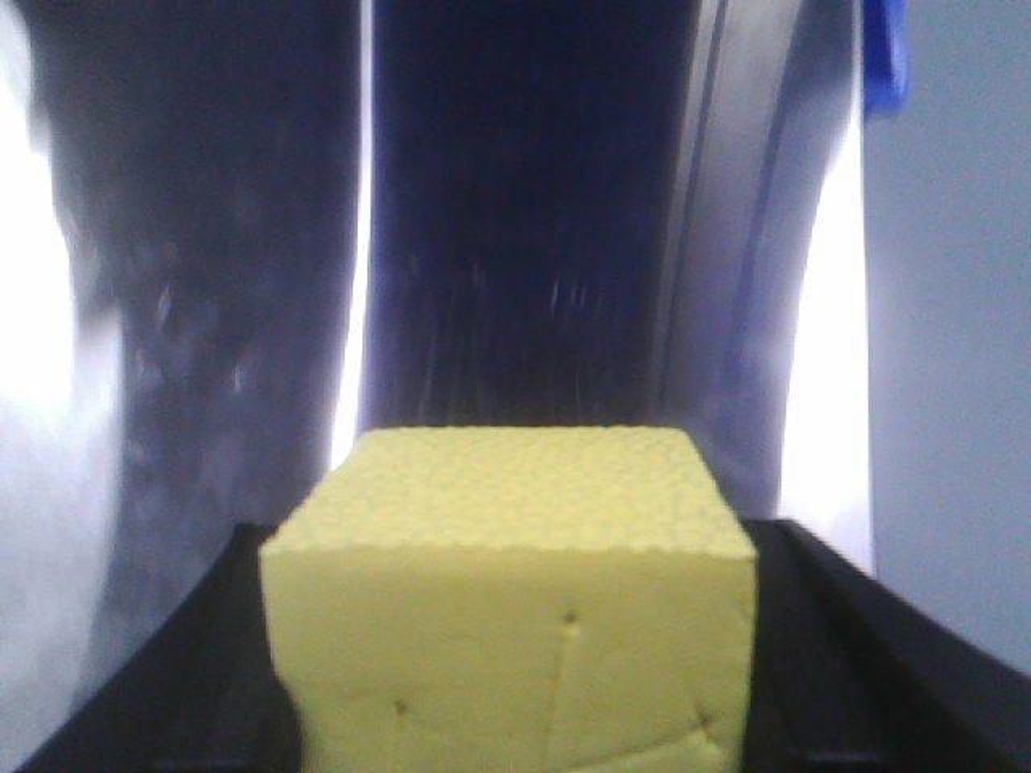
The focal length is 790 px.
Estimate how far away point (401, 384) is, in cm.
23.6
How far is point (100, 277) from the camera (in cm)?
24.8
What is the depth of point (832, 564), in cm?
9.7
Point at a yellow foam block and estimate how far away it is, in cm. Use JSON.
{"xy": [500, 599], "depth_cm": 7.6}
